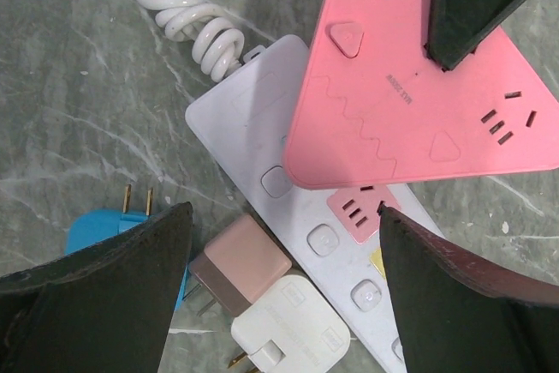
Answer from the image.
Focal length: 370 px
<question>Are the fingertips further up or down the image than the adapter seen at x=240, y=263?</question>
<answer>Up</answer>
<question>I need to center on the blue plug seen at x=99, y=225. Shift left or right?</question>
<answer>Left</answer>
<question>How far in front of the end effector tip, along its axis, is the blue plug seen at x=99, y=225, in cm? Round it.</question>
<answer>2 centimetres</answer>
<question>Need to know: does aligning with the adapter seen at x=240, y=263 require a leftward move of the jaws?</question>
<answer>Yep</answer>
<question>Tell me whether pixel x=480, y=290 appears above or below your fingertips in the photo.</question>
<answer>Below</answer>
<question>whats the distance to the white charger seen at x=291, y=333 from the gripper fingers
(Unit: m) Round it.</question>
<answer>0.11 metres</answer>
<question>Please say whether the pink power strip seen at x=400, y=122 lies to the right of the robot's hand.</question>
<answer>Yep</answer>
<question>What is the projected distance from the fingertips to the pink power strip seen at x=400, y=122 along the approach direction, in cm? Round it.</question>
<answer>4 centimetres</answer>
